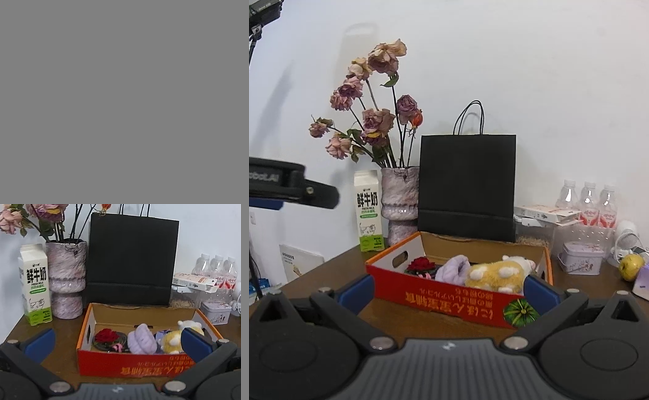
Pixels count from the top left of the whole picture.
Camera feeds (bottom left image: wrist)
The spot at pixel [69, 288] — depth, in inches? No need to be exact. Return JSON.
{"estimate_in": 22}
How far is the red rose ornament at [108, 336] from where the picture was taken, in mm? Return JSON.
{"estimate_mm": 489}
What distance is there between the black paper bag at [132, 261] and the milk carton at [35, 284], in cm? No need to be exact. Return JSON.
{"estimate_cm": 29}
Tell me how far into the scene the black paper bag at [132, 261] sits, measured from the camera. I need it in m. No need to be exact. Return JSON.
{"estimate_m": 0.56}
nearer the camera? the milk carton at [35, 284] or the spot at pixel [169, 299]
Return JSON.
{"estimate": "milk carton at [35, 284]"}
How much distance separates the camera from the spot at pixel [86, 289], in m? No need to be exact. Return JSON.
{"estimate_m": 0.60}
